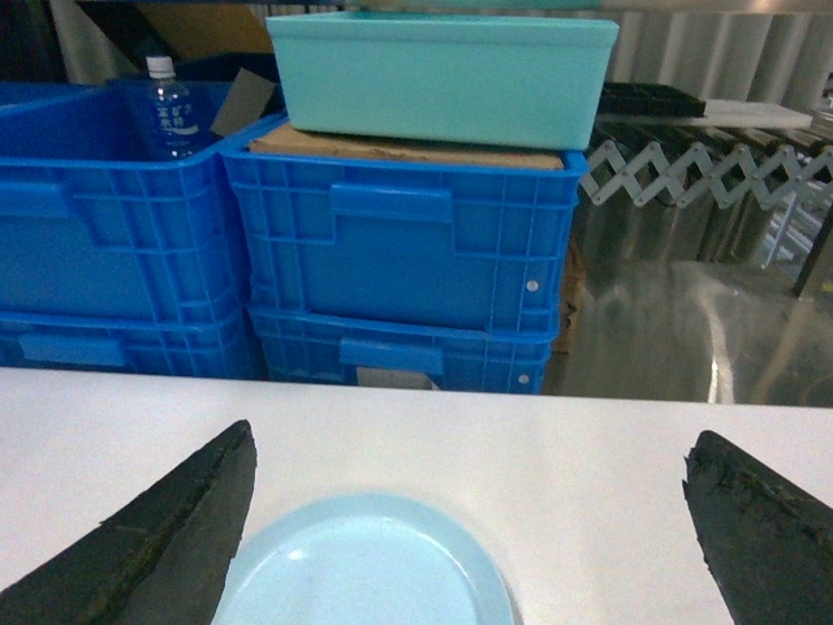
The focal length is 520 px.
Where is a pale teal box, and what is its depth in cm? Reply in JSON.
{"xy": [443, 77], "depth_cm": 46.5}
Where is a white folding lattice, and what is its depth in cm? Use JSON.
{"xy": [703, 176], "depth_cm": 128.6}
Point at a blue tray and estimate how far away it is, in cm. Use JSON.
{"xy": [366, 567], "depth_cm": 34.5}
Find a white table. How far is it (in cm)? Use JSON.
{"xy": [573, 456], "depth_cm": 43.7}
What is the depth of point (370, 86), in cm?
48.4
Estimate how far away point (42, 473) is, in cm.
41.5
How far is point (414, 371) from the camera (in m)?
0.54
